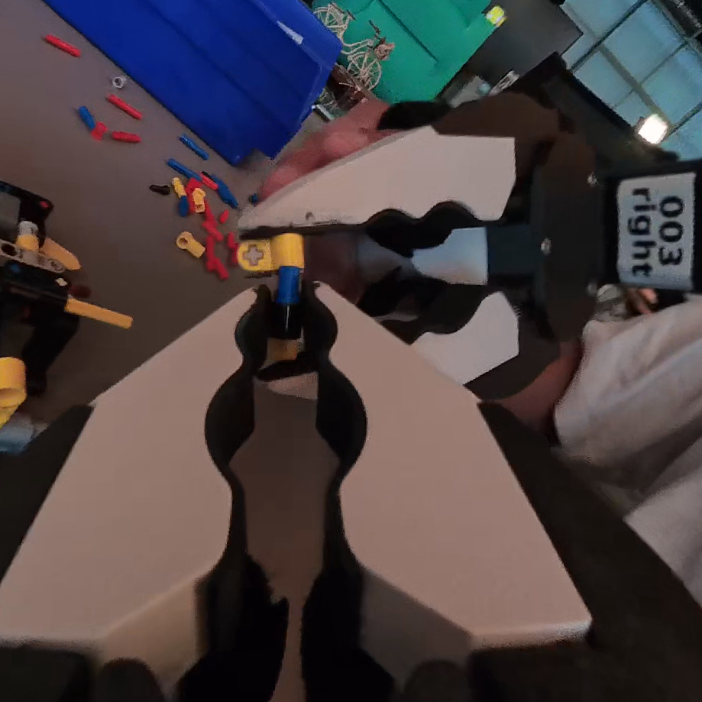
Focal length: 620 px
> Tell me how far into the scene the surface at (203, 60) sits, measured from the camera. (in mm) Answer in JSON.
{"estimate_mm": 430}
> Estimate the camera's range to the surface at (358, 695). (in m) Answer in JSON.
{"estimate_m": 0.212}
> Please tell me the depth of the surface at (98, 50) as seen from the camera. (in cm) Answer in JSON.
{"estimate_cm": 43.3}
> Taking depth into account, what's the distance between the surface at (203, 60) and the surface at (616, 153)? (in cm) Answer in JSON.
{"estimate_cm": 105.4}
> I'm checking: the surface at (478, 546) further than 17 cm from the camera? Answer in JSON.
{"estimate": false}
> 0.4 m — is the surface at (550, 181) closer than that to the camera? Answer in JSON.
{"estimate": true}
